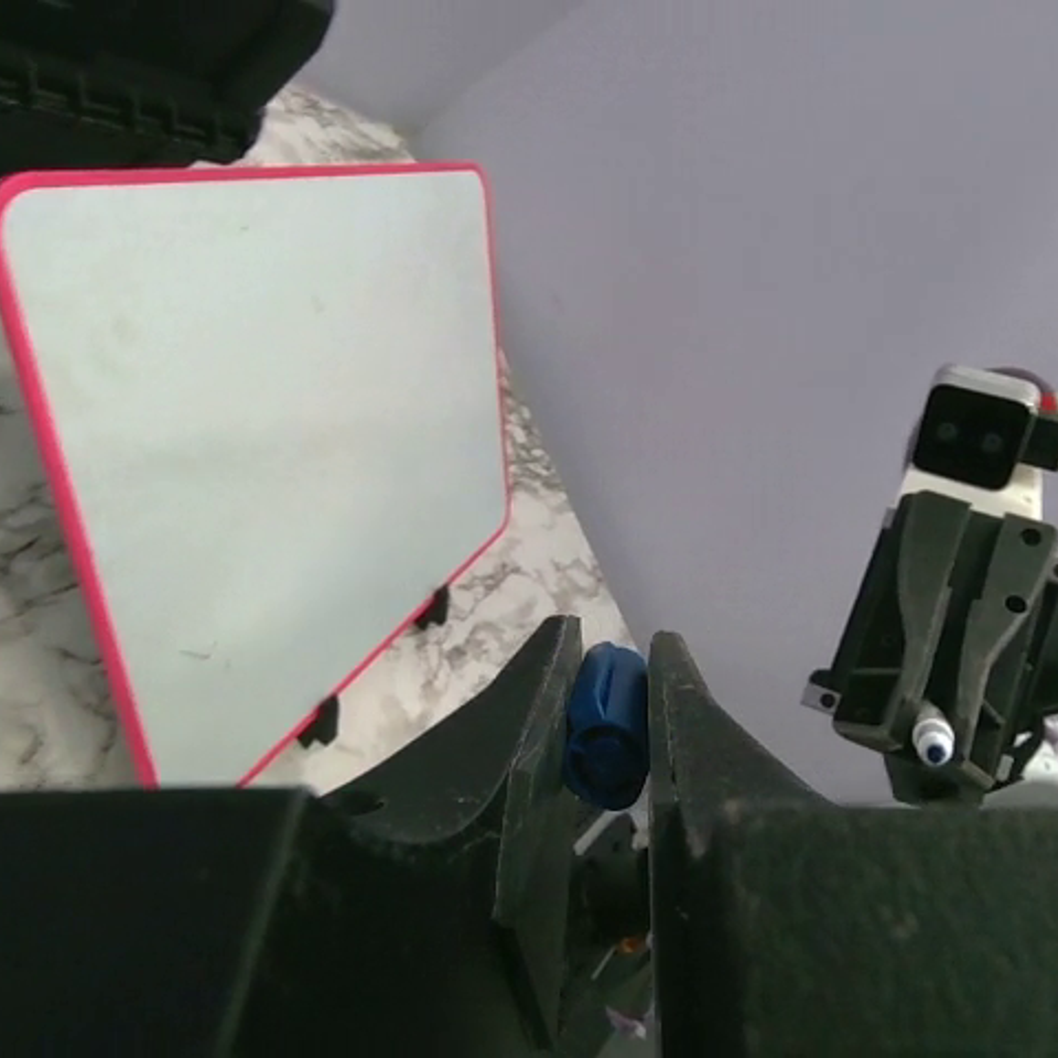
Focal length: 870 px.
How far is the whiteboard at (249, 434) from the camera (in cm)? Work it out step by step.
Actual size ≈ 30.0 cm
Edges: (230, 170), (274, 753)
Apparent size = sqrt((274 - 230)^2 + (753 - 170)^2) = 585 px
Depth = focal length * actual size / apparent size = 870 * 30.0 / 585 = 44.6 cm
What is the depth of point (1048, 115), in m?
0.74
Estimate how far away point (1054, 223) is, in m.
0.76
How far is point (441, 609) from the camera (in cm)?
65.2
